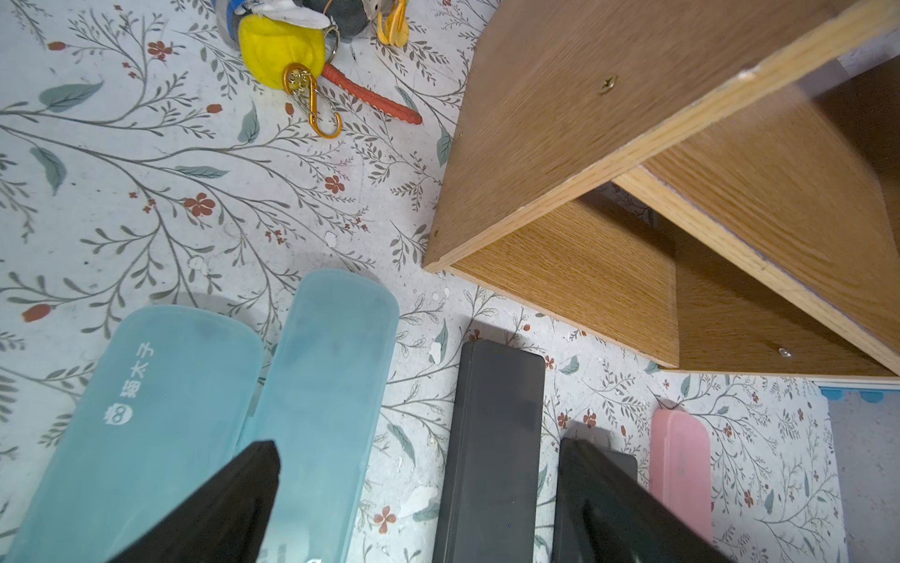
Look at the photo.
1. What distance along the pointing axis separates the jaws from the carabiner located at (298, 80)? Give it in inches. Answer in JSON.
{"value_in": 7.5}
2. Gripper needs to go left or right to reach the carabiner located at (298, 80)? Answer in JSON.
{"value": "left"}
